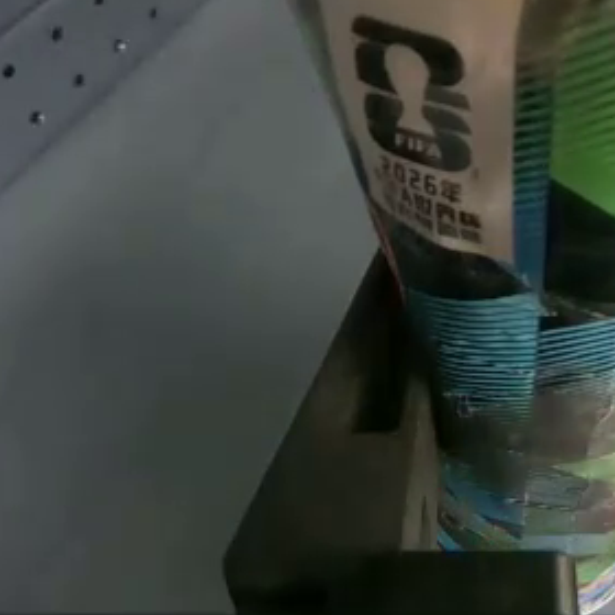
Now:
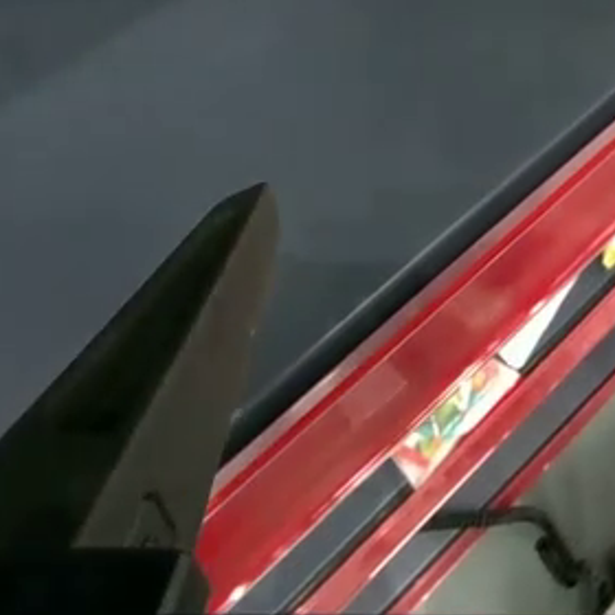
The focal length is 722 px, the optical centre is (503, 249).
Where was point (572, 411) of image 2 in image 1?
out of view
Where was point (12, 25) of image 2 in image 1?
out of view
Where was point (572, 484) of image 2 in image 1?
out of view
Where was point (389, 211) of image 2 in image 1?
out of view
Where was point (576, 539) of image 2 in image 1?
out of view
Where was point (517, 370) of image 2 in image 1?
out of view
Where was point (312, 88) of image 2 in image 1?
out of view
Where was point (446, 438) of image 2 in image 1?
out of view
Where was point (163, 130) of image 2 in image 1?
out of view
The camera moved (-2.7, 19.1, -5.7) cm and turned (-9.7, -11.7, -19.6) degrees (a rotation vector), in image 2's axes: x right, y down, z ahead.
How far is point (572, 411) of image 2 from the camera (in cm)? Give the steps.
Same point in image 1: out of view, so can't triangulate
Depth by eye ≈ 102.9 cm
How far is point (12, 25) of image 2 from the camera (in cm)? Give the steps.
Same point in image 1: out of view, so can't triangulate
Depth by eye ≈ 24.9 cm
